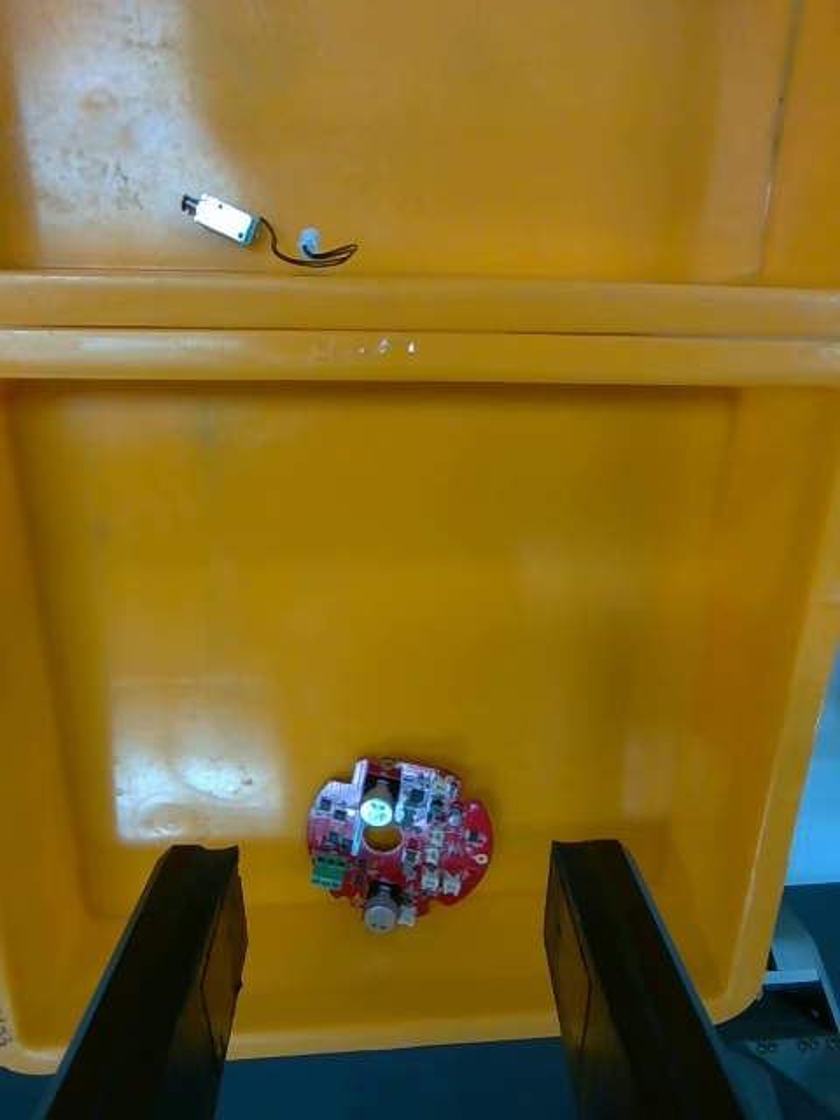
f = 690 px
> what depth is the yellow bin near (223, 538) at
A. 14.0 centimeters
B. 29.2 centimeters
B
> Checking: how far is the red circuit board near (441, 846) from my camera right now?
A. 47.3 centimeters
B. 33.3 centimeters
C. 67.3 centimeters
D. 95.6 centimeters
B
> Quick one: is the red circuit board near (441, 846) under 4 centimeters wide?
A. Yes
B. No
B
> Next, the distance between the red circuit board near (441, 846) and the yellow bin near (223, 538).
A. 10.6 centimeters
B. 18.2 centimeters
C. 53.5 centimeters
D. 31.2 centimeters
B
